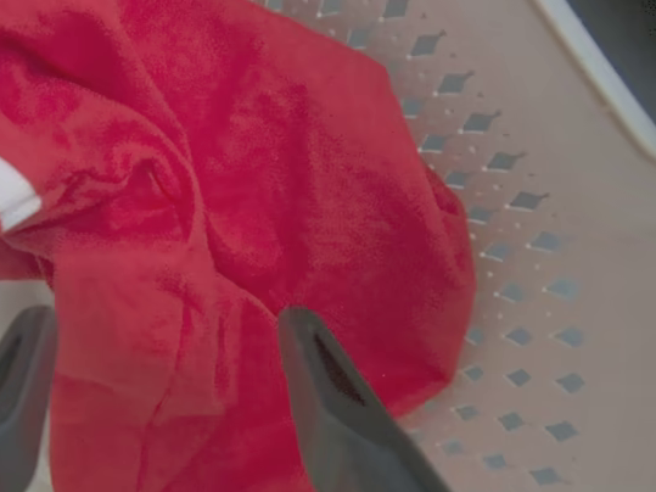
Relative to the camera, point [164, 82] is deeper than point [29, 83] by 0.020 meters.
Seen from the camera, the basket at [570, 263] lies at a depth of 0.169 meters.
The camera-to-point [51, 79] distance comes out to 0.127 meters.
